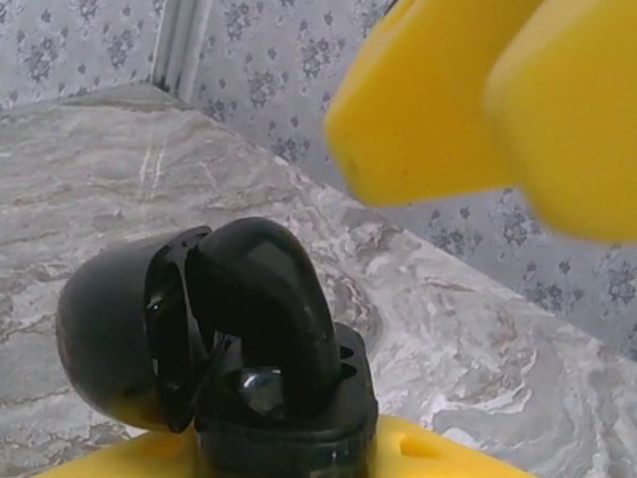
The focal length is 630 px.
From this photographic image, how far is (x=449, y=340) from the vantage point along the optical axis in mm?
520

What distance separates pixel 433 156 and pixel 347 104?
0.61 inches

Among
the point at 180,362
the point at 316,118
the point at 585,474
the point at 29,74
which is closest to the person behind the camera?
the point at 180,362

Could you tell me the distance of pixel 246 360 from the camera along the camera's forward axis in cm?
7.0

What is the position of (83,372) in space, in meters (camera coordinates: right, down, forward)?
(-0.025, 0.014, 0.065)

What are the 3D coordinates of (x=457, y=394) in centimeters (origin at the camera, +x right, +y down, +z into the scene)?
(10.1, 11.3, 46.7)

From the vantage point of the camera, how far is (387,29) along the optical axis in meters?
0.10

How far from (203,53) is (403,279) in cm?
42.9

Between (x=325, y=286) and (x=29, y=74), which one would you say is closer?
(x=325, y=286)

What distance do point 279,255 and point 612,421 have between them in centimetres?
50.7

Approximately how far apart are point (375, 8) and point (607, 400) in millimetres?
444

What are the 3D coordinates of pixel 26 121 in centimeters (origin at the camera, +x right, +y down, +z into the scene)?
(-28.8, -11.5, 59.3)

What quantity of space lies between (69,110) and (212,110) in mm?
227

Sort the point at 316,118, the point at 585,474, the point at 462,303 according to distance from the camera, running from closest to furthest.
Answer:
the point at 585,474 → the point at 462,303 → the point at 316,118

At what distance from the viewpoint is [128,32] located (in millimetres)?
737

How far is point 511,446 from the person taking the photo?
1.449 feet

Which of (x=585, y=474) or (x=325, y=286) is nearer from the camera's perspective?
(x=585, y=474)

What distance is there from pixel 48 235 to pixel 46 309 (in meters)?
0.08

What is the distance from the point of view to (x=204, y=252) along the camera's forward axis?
0.238ft

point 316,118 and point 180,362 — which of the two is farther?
point 316,118

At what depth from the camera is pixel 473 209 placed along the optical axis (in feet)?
2.28

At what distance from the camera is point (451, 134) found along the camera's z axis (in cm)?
9.5

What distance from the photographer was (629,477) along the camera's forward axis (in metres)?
0.46
